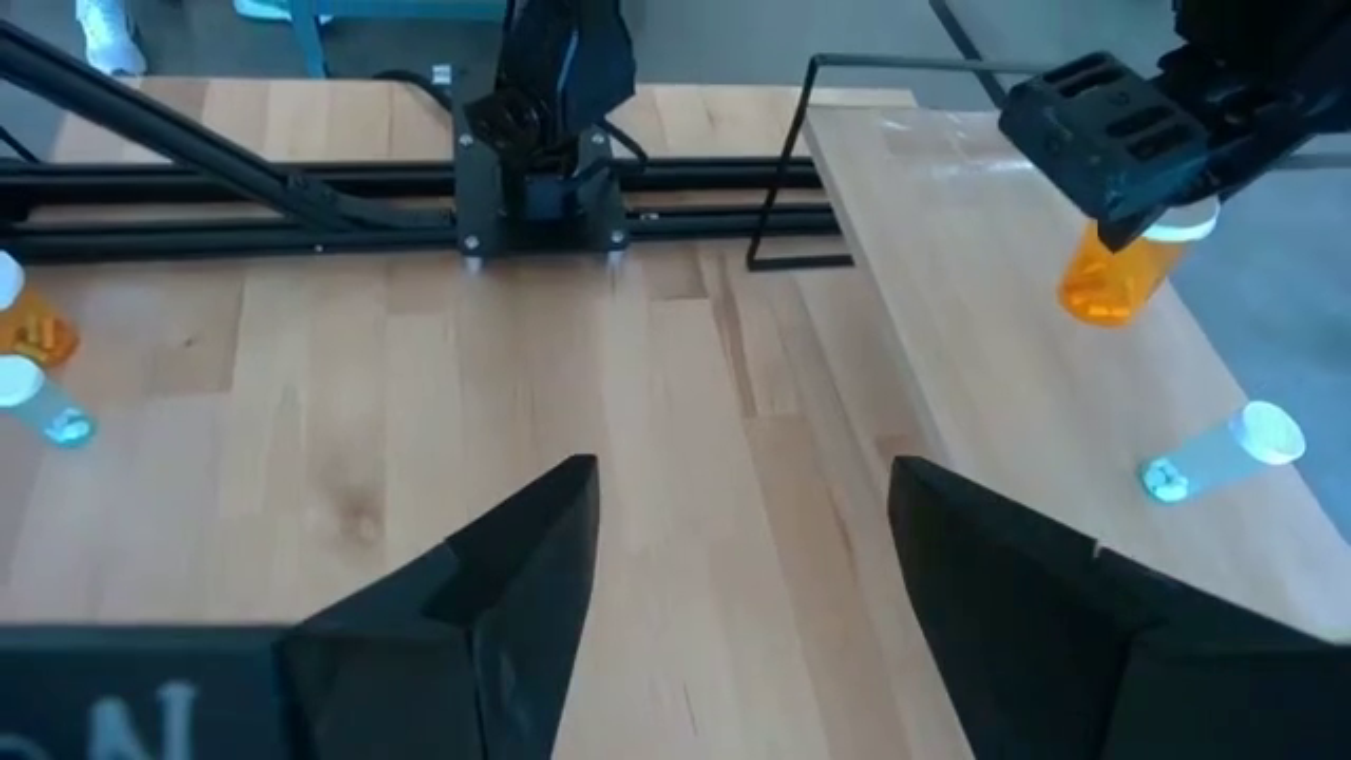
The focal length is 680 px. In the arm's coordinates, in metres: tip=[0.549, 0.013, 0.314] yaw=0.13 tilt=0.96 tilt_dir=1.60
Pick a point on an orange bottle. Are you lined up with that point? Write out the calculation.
Orange bottle: pixel (1109, 283)
Spot straight below the gripper: (612, 733)
Gap right in the picture ≈ 0.217 m
Gap up in the picture ≈ 0.174 m
Picture right, in the arm's axes = (cos(yaw), sin(yaw)) = (cos(0.13), sin(0.13)) = (0.992, 0.130)
Picture up, in the arm's axes = (-sin(yaw), cos(yaw)) = (-0.130, 0.992)
Move = gap right * picture right + gap up * picture up = 0.217 * (0.992, 0.130) + 0.174 * (-0.130, 0.992) = (0.193, 0.201) m
New position = tip + move = (0.549, 0.013) + (0.193, 0.201) = (0.742, 0.214) m
Length of the move = sqrt(0.193^2 + 0.201^2) = 0.279 m
Lined up (within 0.02 m)? 0.279 >= 0.02, so no
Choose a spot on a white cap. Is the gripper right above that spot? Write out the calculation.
White cap: pixel (22, 372)
Spot straight below the gripper: (612, 733)
Gap right in the picture ≈ -0.323 m
Gap up in the picture ≈ 0.154 m
Picture right, in the arm's axes = (cos(yaw), sin(yaw)) = (cos(0.13), sin(0.13)) = (0.992, 0.130)
Picture up, in the arm's axes = (-sin(yaw), cos(yaw)) = (-0.130, 0.992)
Move = gap right * picture right + gap up * picture up = -0.323 * (0.992, 0.130) + 0.154 * (-0.130, 0.992) = (-0.340, 0.111) m
New position = tip + move = (0.549, 0.013) + (-0.340, 0.111) = (0.209, 0.124) m
Length of the move = sqrt((-0.340)^2 + 0.111^2) = 0.358 m
Lined up (within 0.02 m)? 0.358 >= 0.02, so no
